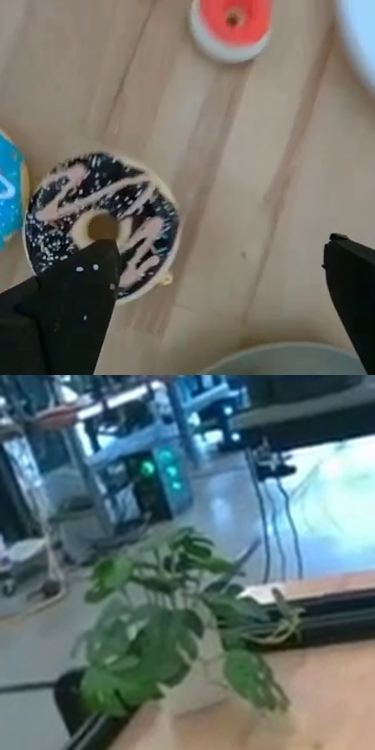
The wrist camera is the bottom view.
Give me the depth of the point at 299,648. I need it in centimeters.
67.4 centimeters
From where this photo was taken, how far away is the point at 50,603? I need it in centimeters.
407.8 centimeters
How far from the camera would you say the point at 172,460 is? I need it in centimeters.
473.2 centimeters
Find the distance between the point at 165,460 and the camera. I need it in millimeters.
4707 millimeters
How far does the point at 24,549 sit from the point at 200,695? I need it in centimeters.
419.2 centimeters
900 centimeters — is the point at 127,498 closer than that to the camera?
yes
